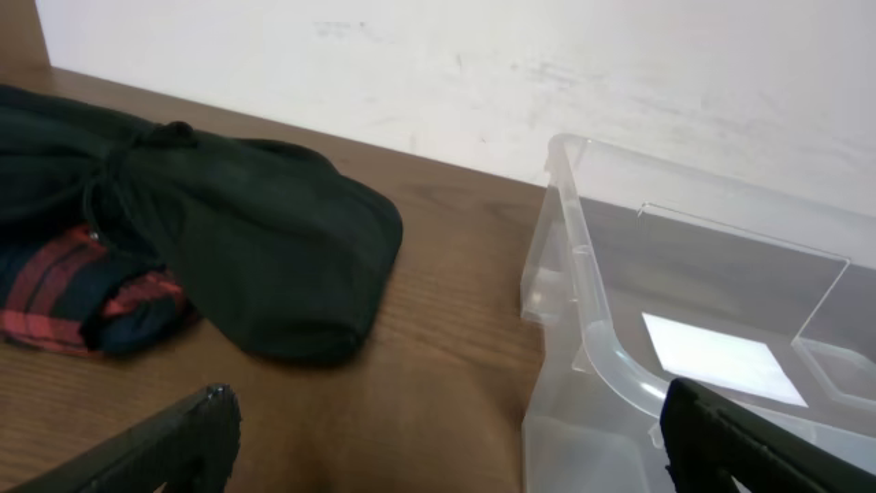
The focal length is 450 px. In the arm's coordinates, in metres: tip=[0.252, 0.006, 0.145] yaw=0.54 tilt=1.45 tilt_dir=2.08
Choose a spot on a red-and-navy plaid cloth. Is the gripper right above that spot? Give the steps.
Red-and-navy plaid cloth: pixel (89, 303)
Spot straight below the gripper: below the image
Gap right in the image ≈ -0.158 m
Gap up in the image ≈ 0.111 m
Image right, in the arm's axes = (cos(yaw), sin(yaw)) = (cos(0.54), sin(0.54)) = (0.858, 0.514)
Image up, in the arm's axes = (-sin(yaw), cos(yaw)) = (-0.514, 0.858)
Move = gap right × image right + gap up × image up = -0.158 × (0.858, 0.514) + 0.111 × (-0.514, 0.858) = (-0.193, 0.014) m
Goal = tip + move = (0.252, 0.006) + (-0.193, 0.014) = (0.059, 0.020) m
Distance to move = √((-0.193)² + 0.014²) = 0.194 m
Lined up (within 0.02 m)? 0.194 ≥ 0.02, so no
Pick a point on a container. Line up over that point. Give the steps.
Container: pixel (674, 247)
Spot straight below the gripper: below the image
Gap right in the image ≈ 0.235 m
Gap up in the image ≈ 0.271 m
Image right, in the arm's axes = (cos(yaw), sin(yaw)) = (cos(0.54), sin(0.54)) = (0.858, 0.514)
Image up, in the arm's axes = (-sin(yaw), cos(yaw)) = (-0.514, 0.858)
Move = gap right × image right + gap up × image up = 0.235 × (0.858, 0.514) + 0.271 × (-0.514, 0.858) = (0.062, 0.353) m
Goal = tip + move = (0.252, 0.006) + (0.062, 0.353) = (0.314, 0.359) m
Distance to move = √(0.062² + 0.353²) = 0.358 m
Lined up before the move (within 0.02 m)? 0.358 ≥ 0.02, so no
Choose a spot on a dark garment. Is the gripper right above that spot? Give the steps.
Dark garment: pixel (271, 233)
Spot straight below the gripper: below the image
Gap right in the image ≈ -0.084 m
Gap up in the image ≈ 0.166 m
Image right, in the arm's axes = (cos(yaw), sin(yaw)) = (cos(0.54), sin(0.54)) = (0.858, 0.514)
Image up, in the arm's axes = (-sin(yaw), cos(yaw)) = (-0.514, 0.858)
Move = gap right × image right + gap up × image up = -0.084 × (0.858, 0.514) + 0.166 × (-0.514, 0.858) = (-0.157, 0.099) m
Goal = tip + move = (0.252, 0.006) + (-0.157, 0.099) = (0.095, 0.105) m
Distance to move = √((-0.157)² + 0.099²) = 0.186 m
Lined up (within 0.02 m)? 0.186 ≥ 0.02, so no
